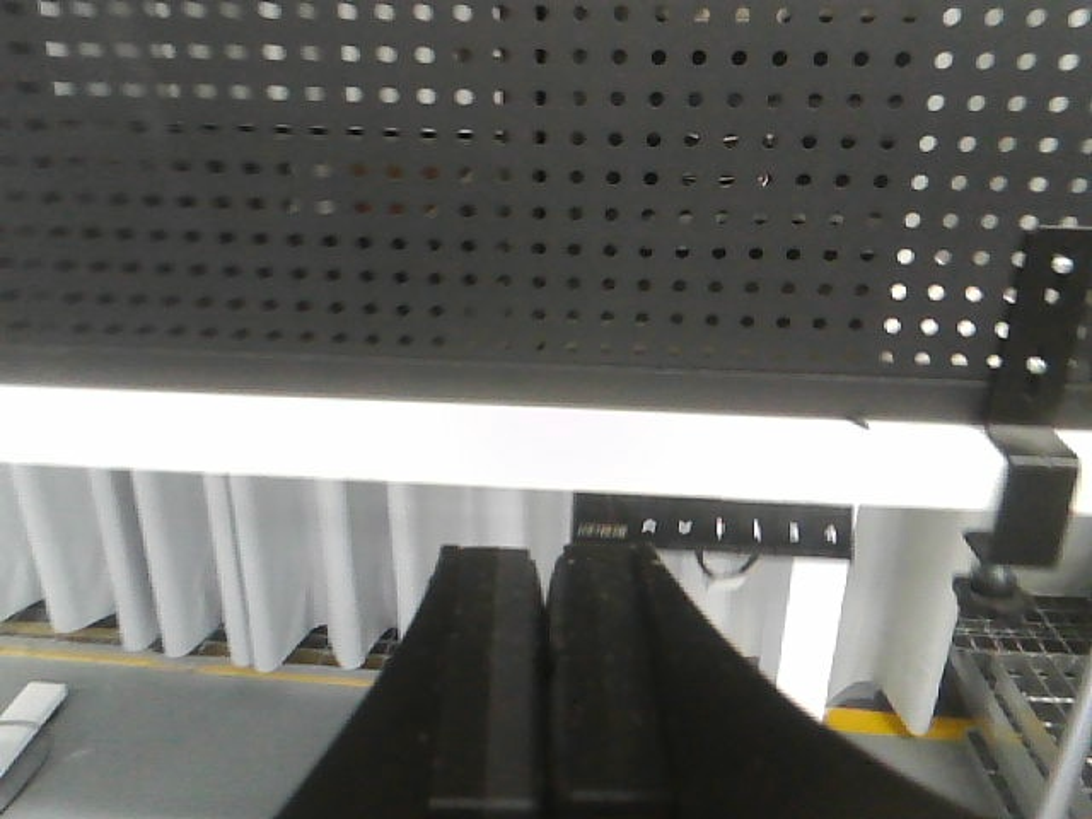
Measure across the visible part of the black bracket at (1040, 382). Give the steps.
Real span ≈ 14.7 cm
Opposite edges: (1013, 564), (1063, 230)
Span in the image = √((1063 - 1013)² + (564 - 230)²) = 338 px
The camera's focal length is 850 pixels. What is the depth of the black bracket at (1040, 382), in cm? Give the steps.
Distance = focal length × real span / span in the image = 850 × 14.7 / 338 = 37.0 cm
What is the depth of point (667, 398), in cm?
40.3
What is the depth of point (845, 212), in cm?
35.8
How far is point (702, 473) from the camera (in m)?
0.382
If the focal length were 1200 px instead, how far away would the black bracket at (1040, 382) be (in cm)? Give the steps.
Distance = focal length × real span / span in the image = 1200 × 14.7 / 338 = 52.2 cm
